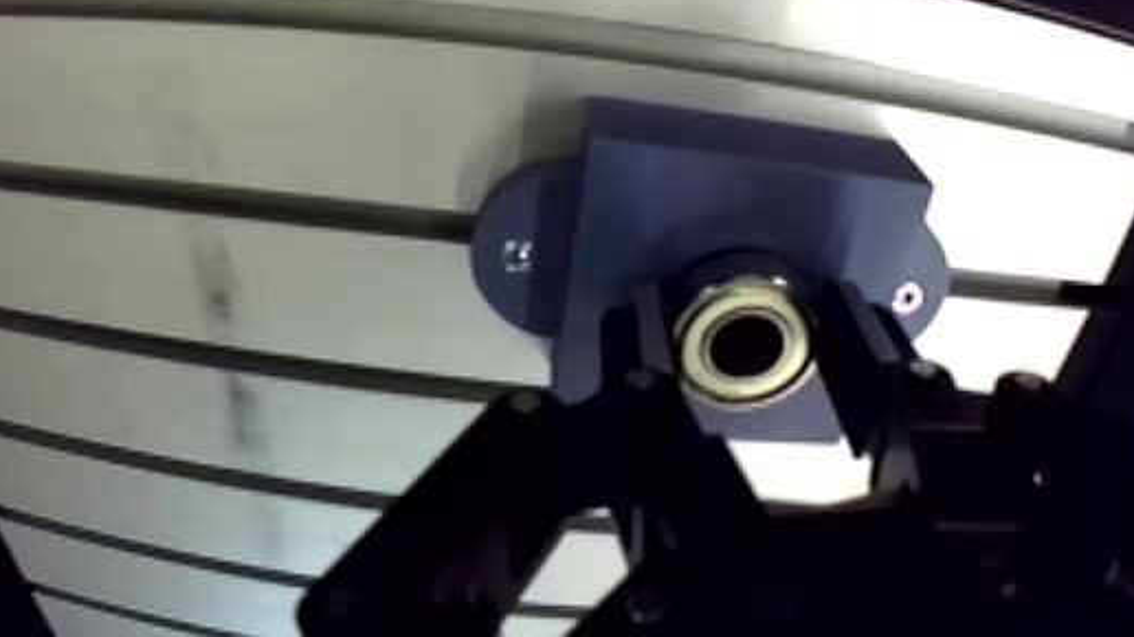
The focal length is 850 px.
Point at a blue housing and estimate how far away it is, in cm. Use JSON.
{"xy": [726, 196], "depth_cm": 17.0}
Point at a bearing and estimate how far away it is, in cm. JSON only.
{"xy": [739, 345], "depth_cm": 17.7}
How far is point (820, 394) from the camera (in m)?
0.196
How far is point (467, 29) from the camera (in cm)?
18.2
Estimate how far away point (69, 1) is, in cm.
17.3
